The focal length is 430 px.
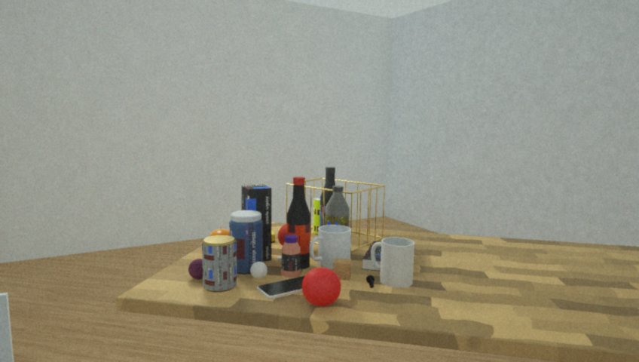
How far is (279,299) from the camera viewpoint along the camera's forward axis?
89.8cm

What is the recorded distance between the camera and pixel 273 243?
1298 mm

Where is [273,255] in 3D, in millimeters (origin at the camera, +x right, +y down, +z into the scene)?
(-127, 207, 1191)

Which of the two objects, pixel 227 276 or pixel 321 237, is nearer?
pixel 227 276

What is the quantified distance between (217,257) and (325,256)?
0.958ft

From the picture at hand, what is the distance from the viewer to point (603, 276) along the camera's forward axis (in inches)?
42.06

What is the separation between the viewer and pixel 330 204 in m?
1.17

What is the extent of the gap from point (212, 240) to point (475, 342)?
1.845 ft

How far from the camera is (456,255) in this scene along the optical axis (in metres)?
1.22

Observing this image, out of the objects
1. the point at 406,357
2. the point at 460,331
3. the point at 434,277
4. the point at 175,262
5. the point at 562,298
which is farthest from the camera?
the point at 406,357

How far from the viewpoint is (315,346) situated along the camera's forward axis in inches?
93.17

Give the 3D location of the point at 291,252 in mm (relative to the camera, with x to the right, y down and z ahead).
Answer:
(-67, 170, 1017)

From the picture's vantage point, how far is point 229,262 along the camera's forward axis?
36.61 inches

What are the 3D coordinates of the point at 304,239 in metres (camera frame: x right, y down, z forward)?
(-0.039, 0.147, 1.072)

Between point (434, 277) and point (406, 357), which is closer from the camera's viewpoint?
point (434, 277)

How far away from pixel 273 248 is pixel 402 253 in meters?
0.43

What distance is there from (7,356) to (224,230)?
64.2cm

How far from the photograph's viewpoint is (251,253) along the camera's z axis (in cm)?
103.2

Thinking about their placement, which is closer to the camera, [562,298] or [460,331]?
[460,331]

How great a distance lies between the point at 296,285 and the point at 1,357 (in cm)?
82.5

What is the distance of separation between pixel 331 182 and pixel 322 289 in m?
0.52

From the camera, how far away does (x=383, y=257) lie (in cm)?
98.5

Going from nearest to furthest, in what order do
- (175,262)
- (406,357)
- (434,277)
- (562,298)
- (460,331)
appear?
(460,331) → (562,298) → (434,277) → (175,262) → (406,357)
